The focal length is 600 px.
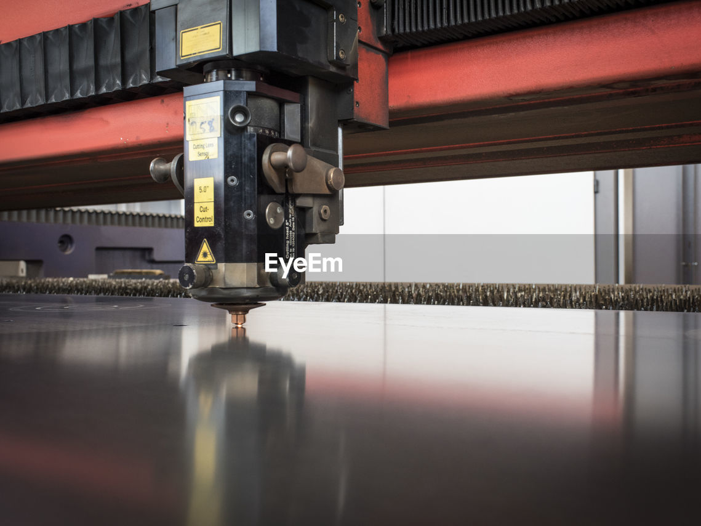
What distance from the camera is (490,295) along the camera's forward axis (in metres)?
1.71

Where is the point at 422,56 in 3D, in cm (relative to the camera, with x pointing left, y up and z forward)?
(-12, 36, 103)

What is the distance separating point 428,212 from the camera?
3223mm

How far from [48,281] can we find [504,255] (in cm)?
210

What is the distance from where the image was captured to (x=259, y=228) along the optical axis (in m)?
0.69

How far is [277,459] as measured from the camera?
31 centimetres

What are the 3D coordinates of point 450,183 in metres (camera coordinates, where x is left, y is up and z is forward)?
(-0.54, 0.43, 3.19)

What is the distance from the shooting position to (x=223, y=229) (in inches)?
26.8

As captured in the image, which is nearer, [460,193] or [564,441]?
[564,441]

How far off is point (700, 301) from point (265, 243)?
1.23m

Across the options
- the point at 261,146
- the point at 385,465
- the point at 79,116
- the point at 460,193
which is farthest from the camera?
the point at 460,193

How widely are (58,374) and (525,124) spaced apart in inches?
38.9

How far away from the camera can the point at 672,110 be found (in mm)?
1097

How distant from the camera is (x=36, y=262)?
4.25m

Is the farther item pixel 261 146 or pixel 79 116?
pixel 79 116

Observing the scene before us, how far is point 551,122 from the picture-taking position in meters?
1.20

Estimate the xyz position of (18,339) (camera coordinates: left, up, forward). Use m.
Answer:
(0.46, -0.11, 0.84)

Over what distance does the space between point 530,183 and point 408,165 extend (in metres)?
1.40

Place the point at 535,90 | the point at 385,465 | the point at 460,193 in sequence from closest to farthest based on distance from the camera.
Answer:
the point at 385,465
the point at 535,90
the point at 460,193

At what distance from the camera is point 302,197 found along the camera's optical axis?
0.75m

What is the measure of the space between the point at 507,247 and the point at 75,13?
221 cm

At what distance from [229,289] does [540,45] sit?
624mm

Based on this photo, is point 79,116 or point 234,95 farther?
point 79,116
